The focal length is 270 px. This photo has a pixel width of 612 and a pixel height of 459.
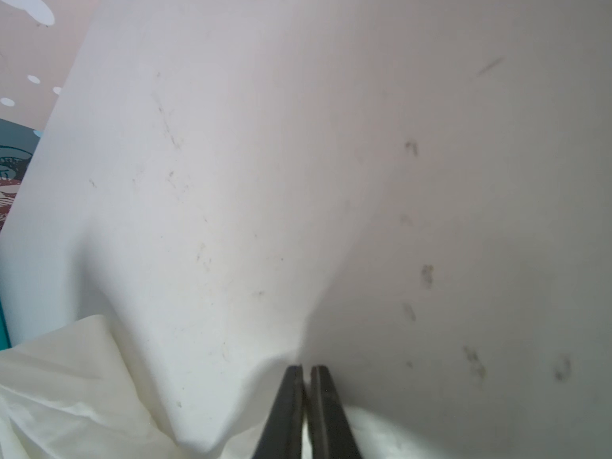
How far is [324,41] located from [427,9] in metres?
0.032

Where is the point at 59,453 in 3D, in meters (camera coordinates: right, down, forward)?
(-0.115, 0.097, 0.124)

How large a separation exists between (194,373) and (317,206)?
4.16 inches

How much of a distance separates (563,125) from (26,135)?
14.83 inches

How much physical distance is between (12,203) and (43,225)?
0.124m

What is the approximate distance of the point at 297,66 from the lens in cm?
9.5

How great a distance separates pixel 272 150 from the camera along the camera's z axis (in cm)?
10.2

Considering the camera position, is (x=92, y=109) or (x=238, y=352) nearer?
(x=238, y=352)

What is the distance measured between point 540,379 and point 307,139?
0.091 metres

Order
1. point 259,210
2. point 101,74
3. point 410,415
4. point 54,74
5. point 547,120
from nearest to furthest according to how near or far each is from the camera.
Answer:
point 547,120 → point 410,415 → point 259,210 → point 101,74 → point 54,74

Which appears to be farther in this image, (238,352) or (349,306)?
(238,352)

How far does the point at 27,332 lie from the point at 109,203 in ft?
0.840

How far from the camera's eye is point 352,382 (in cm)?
9.2

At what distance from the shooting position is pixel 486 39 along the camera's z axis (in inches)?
2.62

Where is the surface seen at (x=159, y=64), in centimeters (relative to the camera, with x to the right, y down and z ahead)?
(-7.5, -7.8, 13.4)

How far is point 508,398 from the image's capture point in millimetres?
70

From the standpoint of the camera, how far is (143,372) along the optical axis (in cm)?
16.1

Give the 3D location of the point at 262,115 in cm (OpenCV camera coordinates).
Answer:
(-1.7, -4.1, 10.3)

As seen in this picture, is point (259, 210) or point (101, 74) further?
point (101, 74)

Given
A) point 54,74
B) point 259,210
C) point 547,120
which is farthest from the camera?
point 54,74

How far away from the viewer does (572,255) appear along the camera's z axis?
0.062 meters

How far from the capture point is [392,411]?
0.281 feet

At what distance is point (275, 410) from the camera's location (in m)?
0.072
